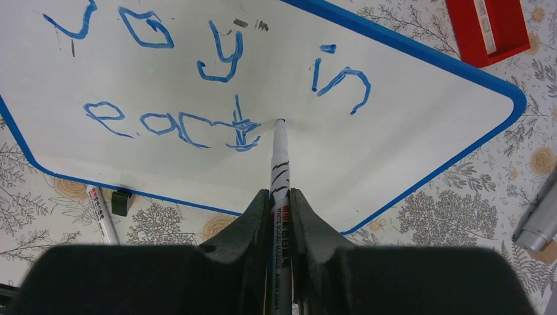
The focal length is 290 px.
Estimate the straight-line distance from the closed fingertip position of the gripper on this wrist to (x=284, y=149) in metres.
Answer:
0.026

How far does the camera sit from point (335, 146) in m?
0.196

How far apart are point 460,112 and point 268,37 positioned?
0.119 metres

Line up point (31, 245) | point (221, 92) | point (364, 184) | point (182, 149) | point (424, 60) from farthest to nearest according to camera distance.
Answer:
point (31, 245)
point (364, 184)
point (182, 149)
point (221, 92)
point (424, 60)

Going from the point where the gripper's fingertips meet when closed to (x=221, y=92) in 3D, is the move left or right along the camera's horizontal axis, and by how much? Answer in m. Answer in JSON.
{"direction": "left", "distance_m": 0.034}

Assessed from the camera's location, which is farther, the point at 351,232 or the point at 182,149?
the point at 351,232

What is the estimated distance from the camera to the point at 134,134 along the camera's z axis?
0.643 ft

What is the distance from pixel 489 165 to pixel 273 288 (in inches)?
15.40

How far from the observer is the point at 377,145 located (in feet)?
0.628

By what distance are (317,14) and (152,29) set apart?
0.078 metres

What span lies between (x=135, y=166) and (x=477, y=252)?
0.783 feet

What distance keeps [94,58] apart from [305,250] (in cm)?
15.0

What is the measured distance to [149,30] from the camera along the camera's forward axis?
13.5 cm

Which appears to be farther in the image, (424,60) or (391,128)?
(391,128)

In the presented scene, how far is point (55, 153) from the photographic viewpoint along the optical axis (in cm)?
21.8

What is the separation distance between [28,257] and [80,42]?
0.233 m

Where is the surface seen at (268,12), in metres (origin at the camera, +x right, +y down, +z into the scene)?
(-0.005, -0.066, 0.126)

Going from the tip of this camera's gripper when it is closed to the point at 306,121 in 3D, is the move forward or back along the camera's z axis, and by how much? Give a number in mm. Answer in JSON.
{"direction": "forward", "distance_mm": 28}

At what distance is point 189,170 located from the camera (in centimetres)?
22.8

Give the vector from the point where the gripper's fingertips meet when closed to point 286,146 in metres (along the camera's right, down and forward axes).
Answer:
(0.004, -0.026, 0.011)

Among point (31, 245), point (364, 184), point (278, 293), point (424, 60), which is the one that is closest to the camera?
point (278, 293)

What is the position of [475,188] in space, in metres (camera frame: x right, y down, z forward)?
(0.256, 0.037, 0.370)

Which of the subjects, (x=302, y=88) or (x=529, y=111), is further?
(x=529, y=111)

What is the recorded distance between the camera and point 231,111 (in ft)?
0.571

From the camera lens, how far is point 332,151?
199 mm

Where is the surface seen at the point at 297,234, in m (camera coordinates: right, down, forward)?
(0.005, 0.023, 0.088)

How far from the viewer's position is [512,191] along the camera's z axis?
0.385 meters
